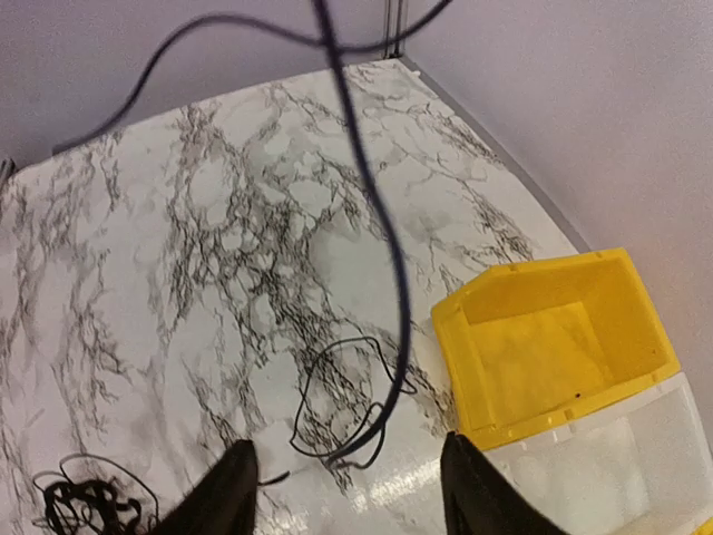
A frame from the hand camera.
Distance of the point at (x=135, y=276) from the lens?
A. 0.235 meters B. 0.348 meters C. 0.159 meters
B

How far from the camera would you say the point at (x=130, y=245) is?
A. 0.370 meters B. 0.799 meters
A

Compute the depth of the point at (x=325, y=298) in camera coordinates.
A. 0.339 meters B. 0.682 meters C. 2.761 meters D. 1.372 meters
A

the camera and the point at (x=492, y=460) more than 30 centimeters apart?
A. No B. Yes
A

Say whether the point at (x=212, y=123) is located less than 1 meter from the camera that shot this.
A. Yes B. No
A

